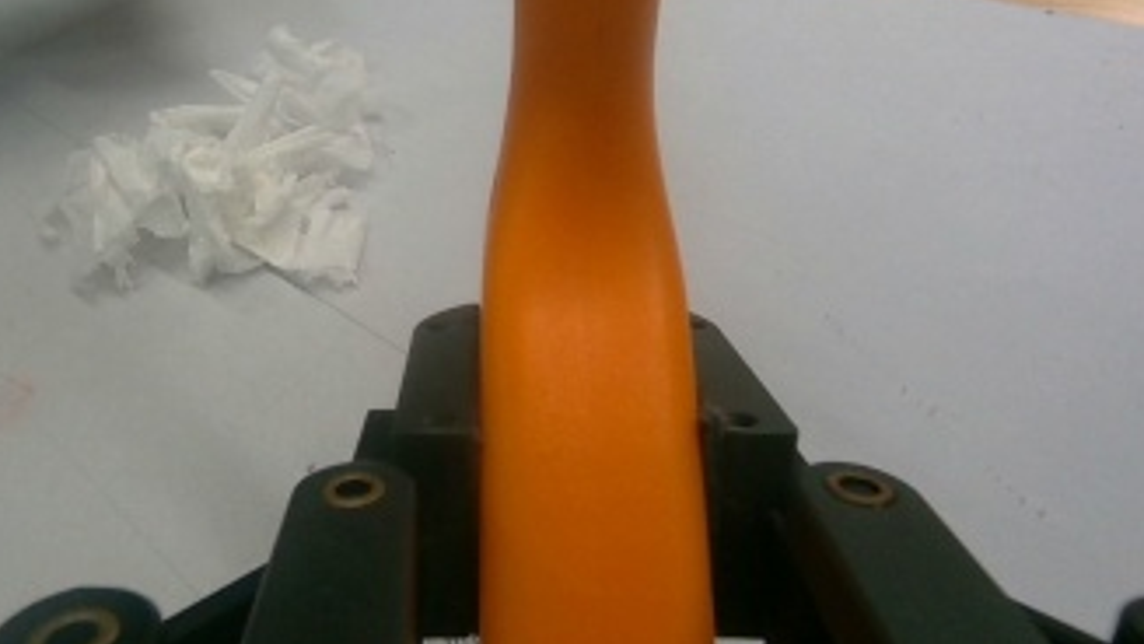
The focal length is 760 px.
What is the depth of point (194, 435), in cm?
23.6
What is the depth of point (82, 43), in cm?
41.4
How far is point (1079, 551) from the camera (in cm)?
18.2
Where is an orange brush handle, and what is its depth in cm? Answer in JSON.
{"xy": [599, 621], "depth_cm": 6.9}
